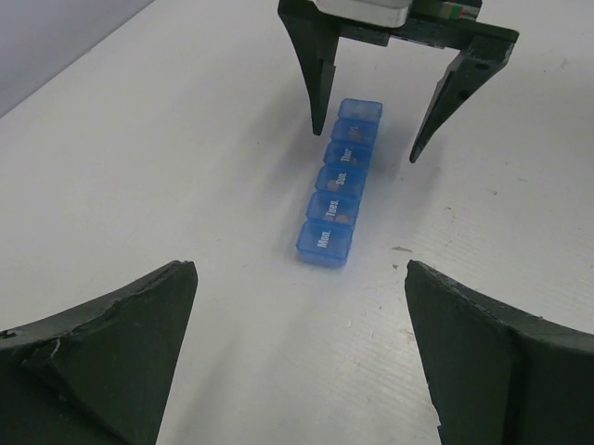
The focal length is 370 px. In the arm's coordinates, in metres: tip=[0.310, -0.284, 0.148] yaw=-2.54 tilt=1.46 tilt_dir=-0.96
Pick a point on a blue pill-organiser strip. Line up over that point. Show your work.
Blue pill-organiser strip: pixel (325, 240)
Spot straight below the gripper: (315, 350)
Offset right in the image ≈ 0.010 m
Offset up in the image ≈ 0.076 m
Image right, in the arm's axes = (cos(yaw), sin(yaw)) = (cos(-2.54), sin(-2.54)) = (-0.824, -0.566)
Image up, in the arm's axes = (-sin(yaw), cos(yaw)) = (0.566, -0.824)
Move = offset right × image right + offset up × image up = 0.010 × (-0.824, -0.566) + 0.076 × (0.566, -0.824) = (0.035, -0.068) m
Goal = tip + move = (0.310, -0.284) + (0.035, -0.068) = (0.345, -0.352) m
Distance to move = √(0.035² + (-0.068)²) = 0.076 m
Lined up to begin with (within 0.02 m)? 0.076 ≥ 0.02, so no
